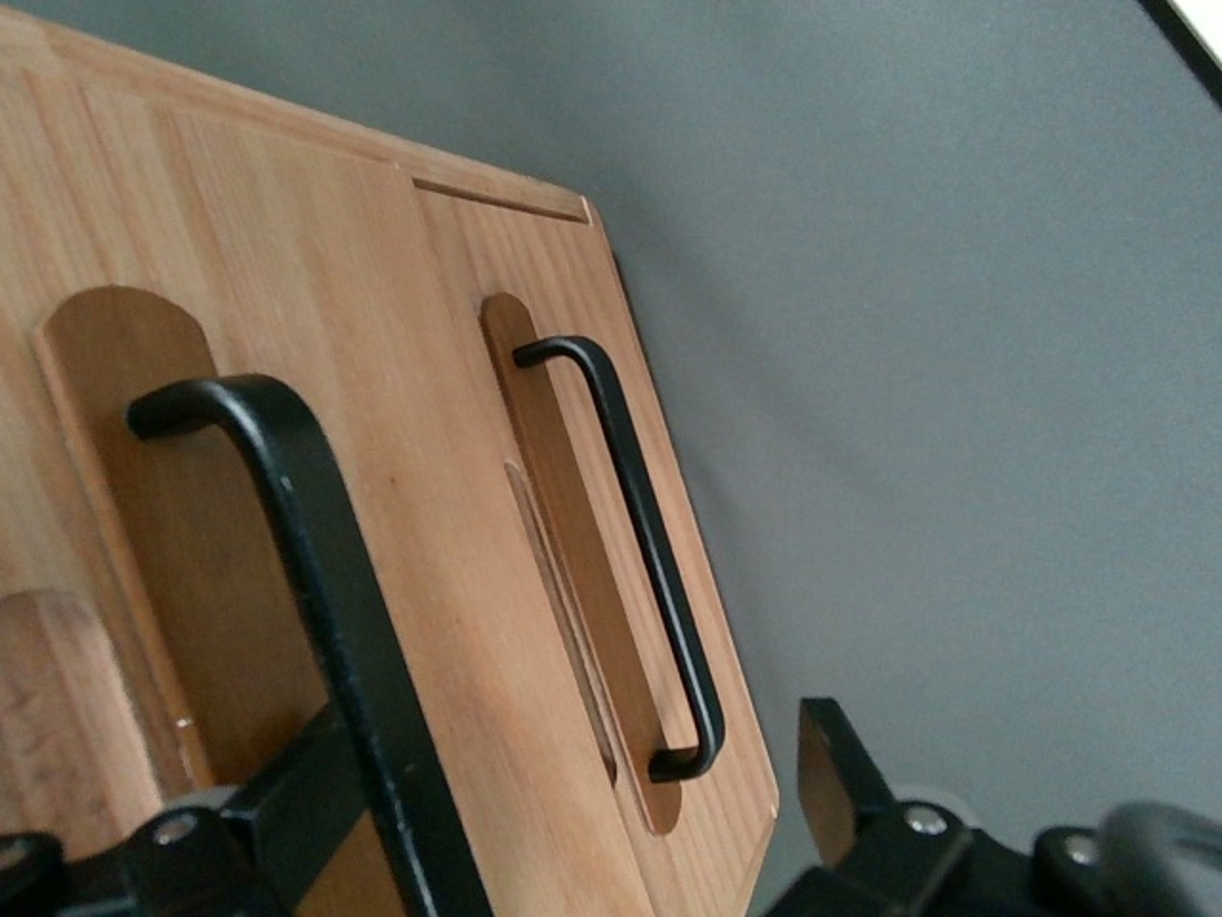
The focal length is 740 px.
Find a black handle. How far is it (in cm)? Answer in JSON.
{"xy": [277, 438], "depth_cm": 10.8}
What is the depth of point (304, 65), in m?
0.432
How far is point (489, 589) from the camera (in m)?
0.203
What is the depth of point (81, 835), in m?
0.109
